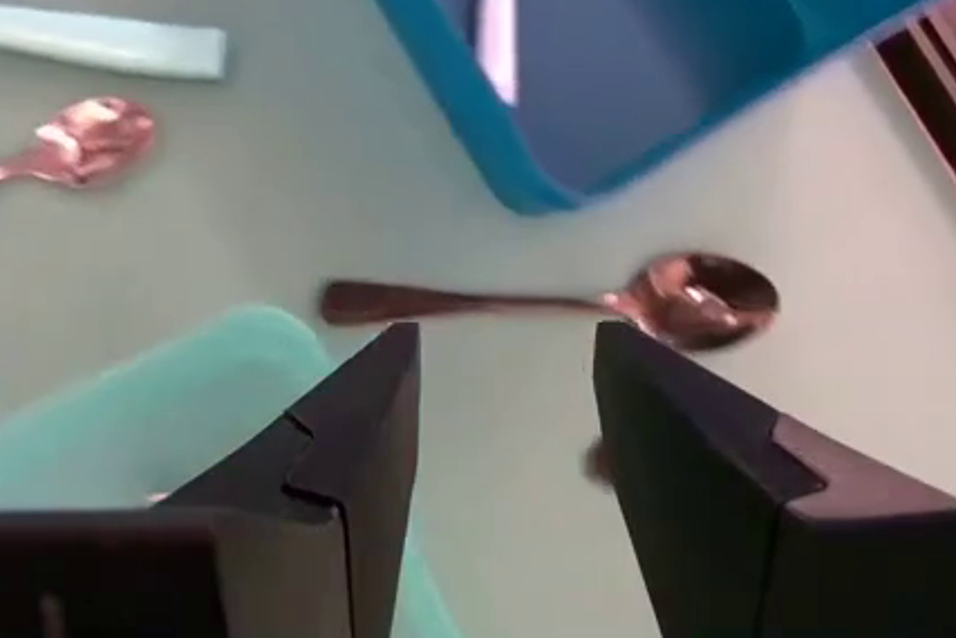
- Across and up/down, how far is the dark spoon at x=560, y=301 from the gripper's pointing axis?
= 2.9 cm to the right, 6.4 cm down
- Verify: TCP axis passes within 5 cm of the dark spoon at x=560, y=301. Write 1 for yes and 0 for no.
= 0
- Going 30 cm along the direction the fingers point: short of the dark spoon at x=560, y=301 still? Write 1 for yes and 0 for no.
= 0
